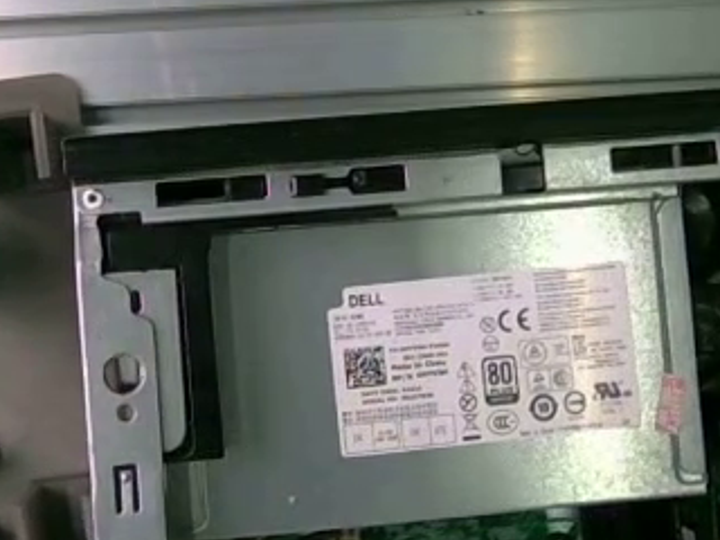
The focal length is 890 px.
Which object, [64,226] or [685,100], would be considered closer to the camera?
[685,100]

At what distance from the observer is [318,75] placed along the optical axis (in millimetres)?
385

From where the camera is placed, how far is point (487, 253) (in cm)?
23.2

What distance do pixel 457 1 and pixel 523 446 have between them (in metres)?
0.228

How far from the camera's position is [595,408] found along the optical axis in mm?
237

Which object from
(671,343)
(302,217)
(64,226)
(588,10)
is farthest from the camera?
(588,10)

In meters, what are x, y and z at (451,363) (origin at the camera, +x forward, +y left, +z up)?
(0.231, -0.022, -0.023)

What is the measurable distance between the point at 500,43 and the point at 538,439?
0.217m

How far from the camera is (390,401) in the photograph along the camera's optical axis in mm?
228

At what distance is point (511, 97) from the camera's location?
39.8 centimetres

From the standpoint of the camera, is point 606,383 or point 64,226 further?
point 64,226

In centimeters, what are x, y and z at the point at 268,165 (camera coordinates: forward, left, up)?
(21.3, 2.2, 2.5)

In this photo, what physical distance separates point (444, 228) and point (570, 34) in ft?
0.684

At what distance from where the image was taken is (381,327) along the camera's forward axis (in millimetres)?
228

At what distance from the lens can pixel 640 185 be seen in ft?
0.764

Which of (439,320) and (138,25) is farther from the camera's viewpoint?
(138,25)

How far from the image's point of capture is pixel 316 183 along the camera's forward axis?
21.5cm

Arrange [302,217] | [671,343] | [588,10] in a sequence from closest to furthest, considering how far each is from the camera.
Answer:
[302,217], [671,343], [588,10]

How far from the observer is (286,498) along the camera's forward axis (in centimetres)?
22.4

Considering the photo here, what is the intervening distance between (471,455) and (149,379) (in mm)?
84

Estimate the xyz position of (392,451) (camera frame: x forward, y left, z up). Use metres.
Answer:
(0.228, -0.008, -0.045)

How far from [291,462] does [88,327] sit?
61mm
